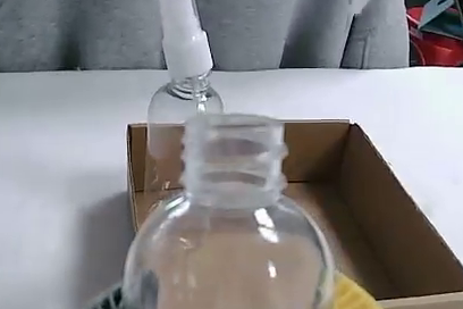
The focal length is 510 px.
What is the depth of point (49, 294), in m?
0.279
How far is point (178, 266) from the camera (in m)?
0.096
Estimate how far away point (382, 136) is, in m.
0.441
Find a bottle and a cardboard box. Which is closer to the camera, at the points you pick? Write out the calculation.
Bottle: pixel (228, 270), depth ≈ 9.4 cm
Cardboard box: pixel (385, 242), depth ≈ 32.2 cm
Comparison: 9.4 < 32.2
Closer: bottle
